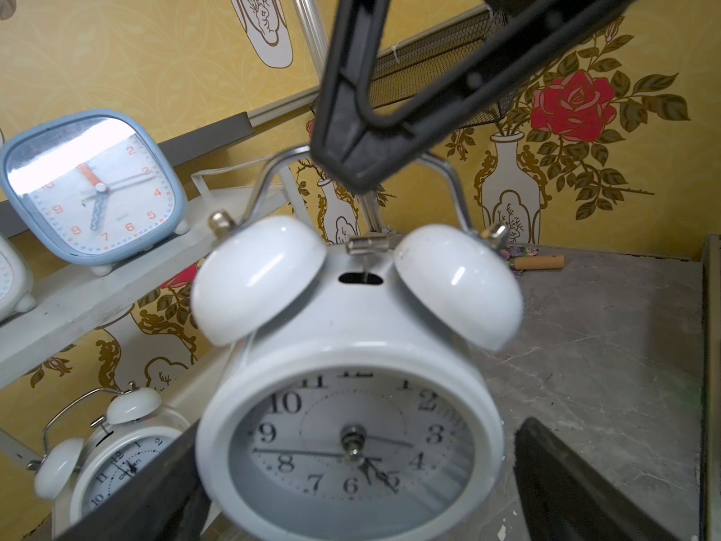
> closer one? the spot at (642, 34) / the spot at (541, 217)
spot at (642, 34)
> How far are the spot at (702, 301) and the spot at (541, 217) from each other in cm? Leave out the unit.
28.8
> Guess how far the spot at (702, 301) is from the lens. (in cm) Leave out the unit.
41.1
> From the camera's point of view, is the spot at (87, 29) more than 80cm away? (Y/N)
N
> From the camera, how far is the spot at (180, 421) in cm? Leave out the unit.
25.4
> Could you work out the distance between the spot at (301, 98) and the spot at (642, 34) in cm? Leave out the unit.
64.1
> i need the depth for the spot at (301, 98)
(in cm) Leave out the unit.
73.8
